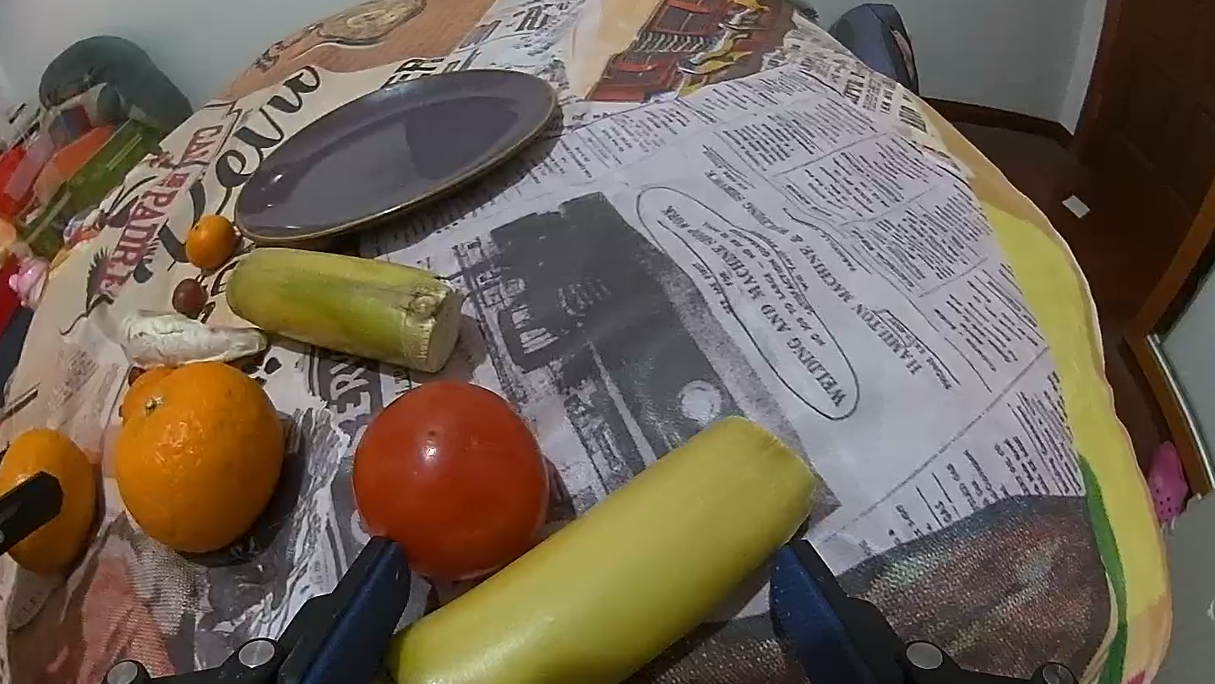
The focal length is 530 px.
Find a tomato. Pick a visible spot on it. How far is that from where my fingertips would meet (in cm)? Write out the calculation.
Where the fingertips would meet: pixel (591, 557), depth ~ 12.9 cm
Tomato: pixel (449, 478), depth ~ 10.8 cm
Forward = object depth - fingertip depth = 10.8 - 12.9 = -2.1 cm
Right of the fingertips ~ -3.0 cm
Down from the fingertips ~ -2.3 cm
Distance = sqrt(forward**2 + right**2 + down**2) = sqrt((-2.1)**2 + (-3.0)**2 + (-2.3)**2) = 4.3 cm
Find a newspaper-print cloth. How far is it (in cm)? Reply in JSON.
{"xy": [814, 259], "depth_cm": 17.5}
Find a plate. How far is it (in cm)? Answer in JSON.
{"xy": [396, 154], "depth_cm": 26.4}
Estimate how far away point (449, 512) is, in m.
0.108
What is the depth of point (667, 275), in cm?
18.1
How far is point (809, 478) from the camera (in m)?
0.118
